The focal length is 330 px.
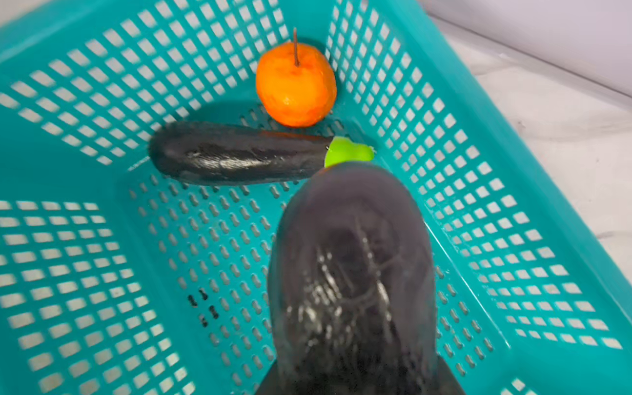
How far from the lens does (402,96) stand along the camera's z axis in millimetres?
202

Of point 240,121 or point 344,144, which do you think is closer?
point 344,144

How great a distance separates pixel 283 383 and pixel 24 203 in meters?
0.214

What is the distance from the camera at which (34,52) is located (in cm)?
18.5

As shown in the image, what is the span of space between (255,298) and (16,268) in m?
0.131

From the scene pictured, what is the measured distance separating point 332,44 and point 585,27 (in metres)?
0.202

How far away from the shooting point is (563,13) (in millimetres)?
230

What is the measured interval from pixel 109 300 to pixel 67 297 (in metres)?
0.025

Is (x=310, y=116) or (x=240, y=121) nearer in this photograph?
(x=310, y=116)

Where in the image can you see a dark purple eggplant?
(352,307)

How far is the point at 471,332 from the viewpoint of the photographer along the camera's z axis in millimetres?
240

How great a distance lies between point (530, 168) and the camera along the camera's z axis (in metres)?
0.152

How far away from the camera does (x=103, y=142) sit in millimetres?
246

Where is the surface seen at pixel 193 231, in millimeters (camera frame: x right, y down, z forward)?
(-91, 24, 266)

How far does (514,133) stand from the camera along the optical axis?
0.507ft

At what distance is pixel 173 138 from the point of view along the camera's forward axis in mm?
240

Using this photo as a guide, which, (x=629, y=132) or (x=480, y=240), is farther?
(x=629, y=132)

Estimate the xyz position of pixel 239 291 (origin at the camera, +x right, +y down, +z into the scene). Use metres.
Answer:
(-0.055, 0.065, 0.258)
